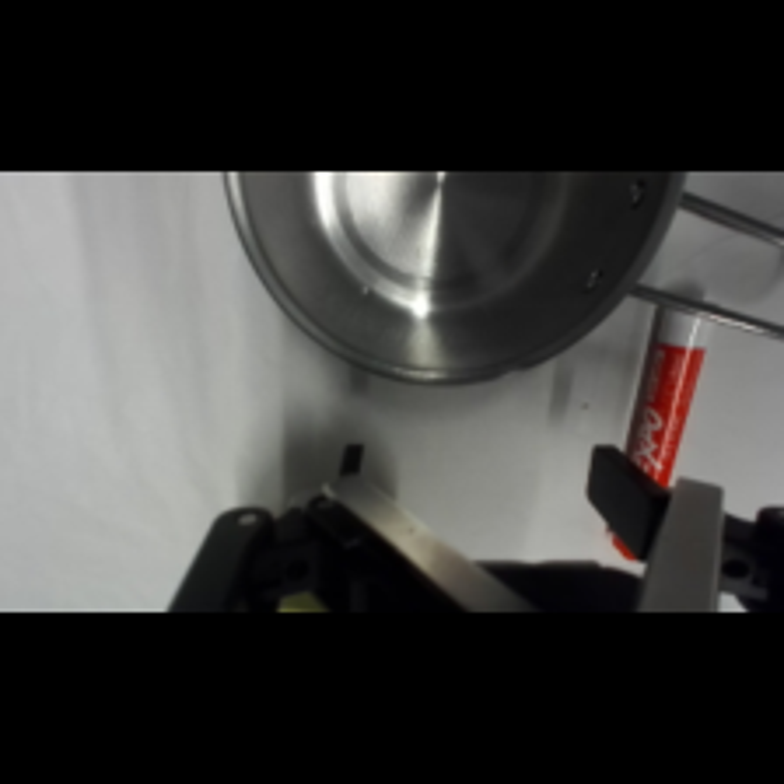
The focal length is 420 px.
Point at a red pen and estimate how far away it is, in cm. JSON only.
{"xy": [666, 407], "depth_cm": 17.5}
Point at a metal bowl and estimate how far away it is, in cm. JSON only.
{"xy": [439, 264], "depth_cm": 17.5}
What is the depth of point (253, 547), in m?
0.093
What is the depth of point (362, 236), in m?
0.172
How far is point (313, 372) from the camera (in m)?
0.196
